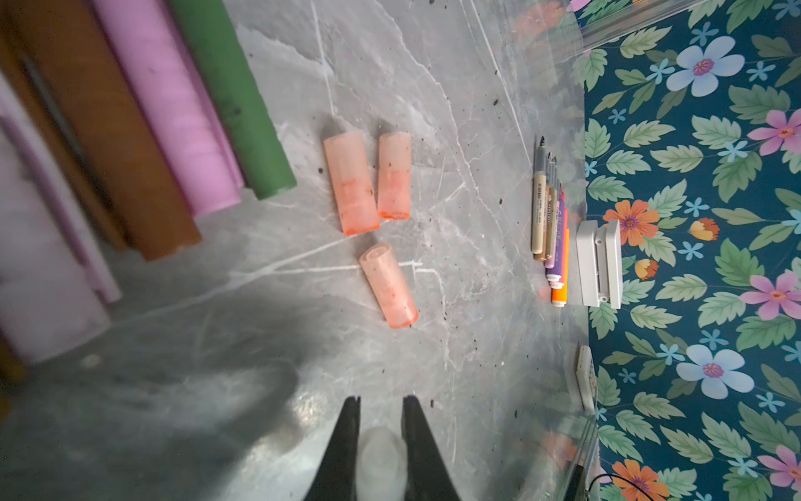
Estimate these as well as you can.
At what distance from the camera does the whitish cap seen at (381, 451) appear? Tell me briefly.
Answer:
6.9 centimetres, roughly.
